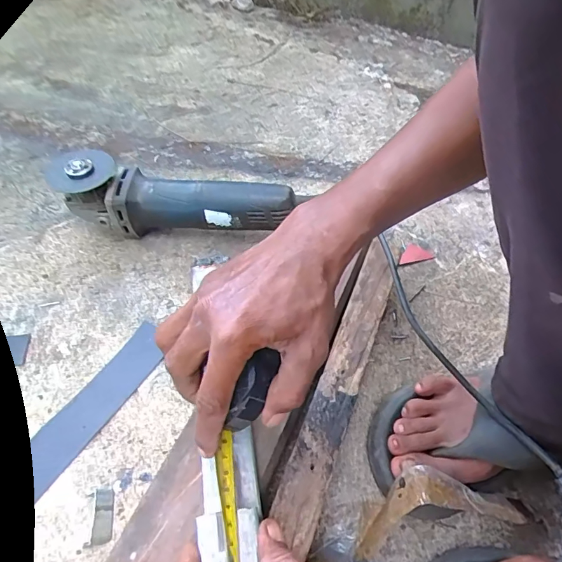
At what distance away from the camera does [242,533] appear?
259 mm

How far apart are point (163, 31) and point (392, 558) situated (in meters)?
0.903

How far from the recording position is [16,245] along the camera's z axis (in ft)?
1.631

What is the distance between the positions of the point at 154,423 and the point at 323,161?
1.398 feet

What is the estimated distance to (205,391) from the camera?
0.245 metres

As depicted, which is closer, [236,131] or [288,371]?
[288,371]

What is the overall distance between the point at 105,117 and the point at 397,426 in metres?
0.604

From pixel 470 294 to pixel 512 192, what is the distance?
348 mm

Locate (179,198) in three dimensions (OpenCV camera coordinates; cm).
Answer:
(-11.6, -9.4, 47.9)

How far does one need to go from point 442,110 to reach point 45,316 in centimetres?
42.4

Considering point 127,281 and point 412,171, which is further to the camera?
point 127,281

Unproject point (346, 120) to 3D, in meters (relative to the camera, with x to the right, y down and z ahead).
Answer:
(0.107, -0.261, 0.682)

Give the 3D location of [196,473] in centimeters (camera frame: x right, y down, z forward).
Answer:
(-6.3, 14.4, 31.3)

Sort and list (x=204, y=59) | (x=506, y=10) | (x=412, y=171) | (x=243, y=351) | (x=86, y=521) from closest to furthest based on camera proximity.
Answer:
(x=506, y=10)
(x=243, y=351)
(x=412, y=171)
(x=86, y=521)
(x=204, y=59)

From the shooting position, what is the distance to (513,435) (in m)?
0.333

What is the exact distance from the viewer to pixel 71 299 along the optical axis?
1.516 feet

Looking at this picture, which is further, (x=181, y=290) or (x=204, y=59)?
(x=204, y=59)

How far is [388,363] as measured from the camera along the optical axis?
0.439m

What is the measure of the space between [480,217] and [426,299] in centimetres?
16.8

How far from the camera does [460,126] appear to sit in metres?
0.281

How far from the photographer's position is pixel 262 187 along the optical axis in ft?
1.587

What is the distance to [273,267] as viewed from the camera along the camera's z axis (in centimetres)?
26.1

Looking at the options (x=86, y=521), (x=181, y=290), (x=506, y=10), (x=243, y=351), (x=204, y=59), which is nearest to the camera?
(x=506, y=10)
